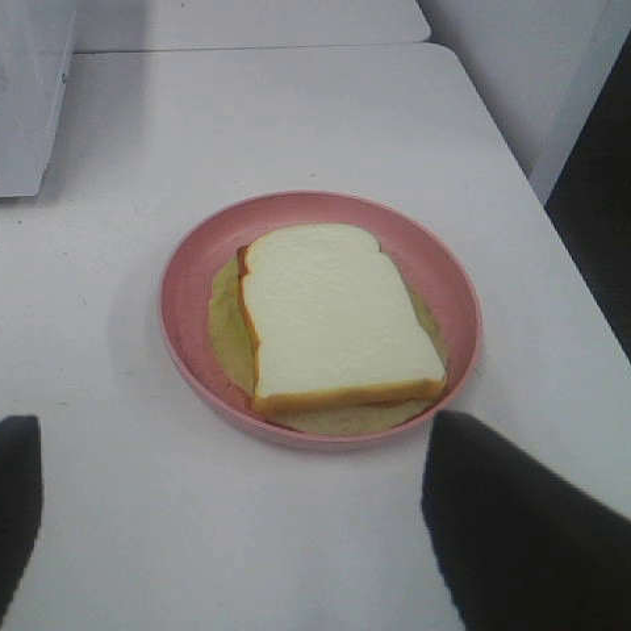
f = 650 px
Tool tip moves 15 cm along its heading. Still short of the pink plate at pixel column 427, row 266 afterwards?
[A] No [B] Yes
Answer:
B
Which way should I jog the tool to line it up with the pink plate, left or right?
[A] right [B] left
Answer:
A
